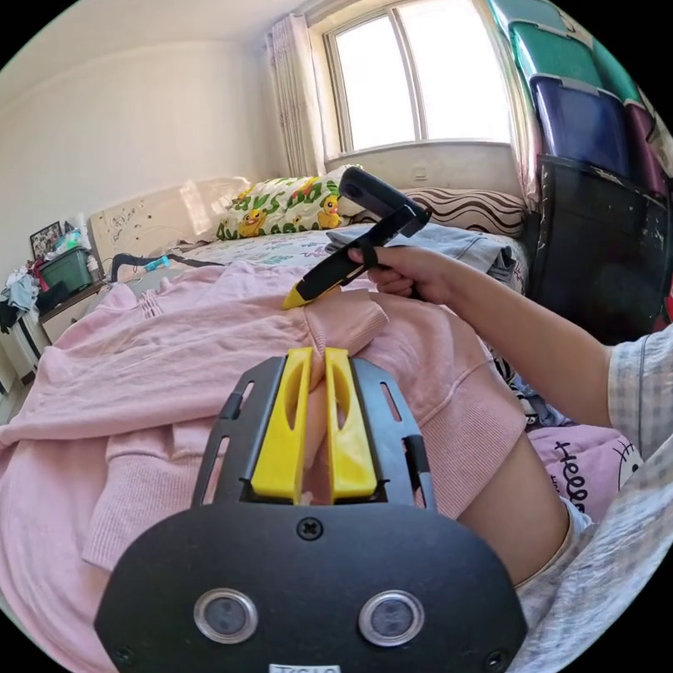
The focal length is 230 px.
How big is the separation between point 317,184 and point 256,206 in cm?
52.8

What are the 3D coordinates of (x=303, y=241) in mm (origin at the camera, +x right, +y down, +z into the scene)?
(-135, -401, 939)

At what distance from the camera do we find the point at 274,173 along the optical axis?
2498mm

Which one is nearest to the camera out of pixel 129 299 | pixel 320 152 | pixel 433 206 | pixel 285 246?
pixel 129 299

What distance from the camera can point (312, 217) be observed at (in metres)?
1.367

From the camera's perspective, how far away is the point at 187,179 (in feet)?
6.091

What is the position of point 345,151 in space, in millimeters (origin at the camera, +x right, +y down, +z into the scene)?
(133, -1968, 2044)

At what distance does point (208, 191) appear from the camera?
80.77 inches

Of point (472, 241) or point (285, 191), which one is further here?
point (285, 191)

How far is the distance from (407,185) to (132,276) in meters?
2.223

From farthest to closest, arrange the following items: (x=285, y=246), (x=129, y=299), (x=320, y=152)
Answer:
(x=320, y=152) > (x=285, y=246) > (x=129, y=299)

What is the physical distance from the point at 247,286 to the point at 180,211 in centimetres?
236.8

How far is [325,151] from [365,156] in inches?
18.65

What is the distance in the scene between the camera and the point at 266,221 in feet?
4.973

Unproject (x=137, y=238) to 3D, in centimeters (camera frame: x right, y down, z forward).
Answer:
(-191.5, -98.8, 163.6)

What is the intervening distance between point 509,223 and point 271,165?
2.741 m

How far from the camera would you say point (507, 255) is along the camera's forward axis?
1.705ft

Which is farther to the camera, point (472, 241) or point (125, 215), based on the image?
point (125, 215)

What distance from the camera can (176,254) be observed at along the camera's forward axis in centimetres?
161.9

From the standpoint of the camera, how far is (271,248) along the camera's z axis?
923 millimetres

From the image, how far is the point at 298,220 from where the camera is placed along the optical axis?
1.408m

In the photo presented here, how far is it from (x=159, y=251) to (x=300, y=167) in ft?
5.372

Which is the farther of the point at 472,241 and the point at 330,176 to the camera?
the point at 330,176
